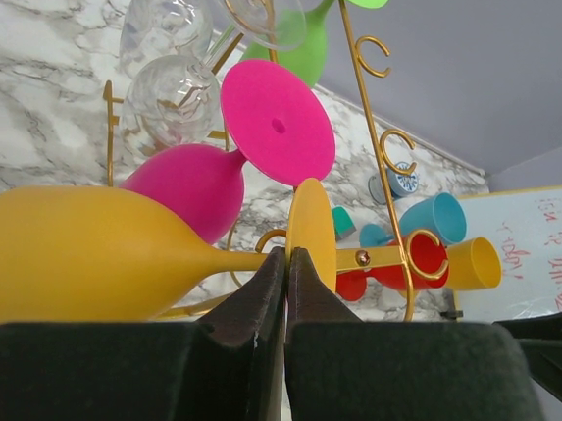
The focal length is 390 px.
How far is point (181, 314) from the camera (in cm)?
42.5
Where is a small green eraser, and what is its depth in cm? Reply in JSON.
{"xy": [342, 223], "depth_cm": 65.6}
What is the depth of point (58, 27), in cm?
50.0
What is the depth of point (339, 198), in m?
0.701
